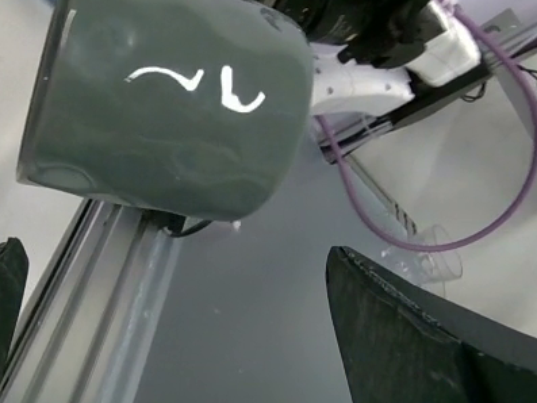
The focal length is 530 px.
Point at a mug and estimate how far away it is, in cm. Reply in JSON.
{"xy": [169, 87], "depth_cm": 15.6}
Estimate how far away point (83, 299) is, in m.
0.392
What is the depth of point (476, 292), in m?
1.135
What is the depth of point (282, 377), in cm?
51.5
